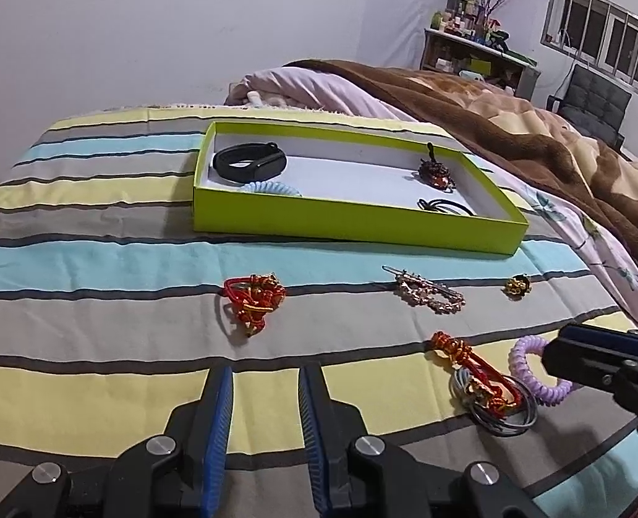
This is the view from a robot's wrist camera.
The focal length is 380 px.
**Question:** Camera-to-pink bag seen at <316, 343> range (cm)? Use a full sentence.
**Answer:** No pink bag in view, so I can't say.

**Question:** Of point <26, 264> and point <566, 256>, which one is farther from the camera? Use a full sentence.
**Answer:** Given point <566, 256> and point <26, 264>, the farther one from the lens is point <566, 256>.

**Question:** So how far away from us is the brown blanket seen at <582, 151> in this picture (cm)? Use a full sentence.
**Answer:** The image puts the brown blanket seen at <582, 151> at a depth of 75.6 cm.

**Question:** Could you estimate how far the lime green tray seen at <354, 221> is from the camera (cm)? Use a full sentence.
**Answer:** Relative to the camera, the lime green tray seen at <354, 221> sits at a depth of 27.1 cm.

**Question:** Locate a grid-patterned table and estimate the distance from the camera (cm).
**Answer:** This image doesn't seem to have a grid-patterned table in it.

